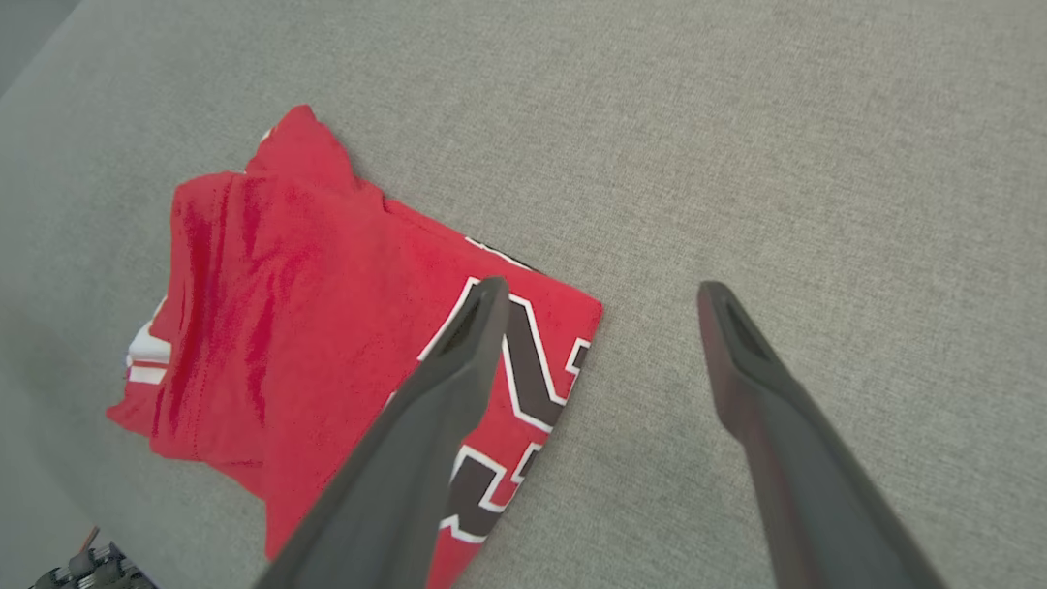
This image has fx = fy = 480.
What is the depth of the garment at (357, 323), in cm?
22.5
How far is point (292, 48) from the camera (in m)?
0.33
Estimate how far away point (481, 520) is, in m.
0.18
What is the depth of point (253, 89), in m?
0.32
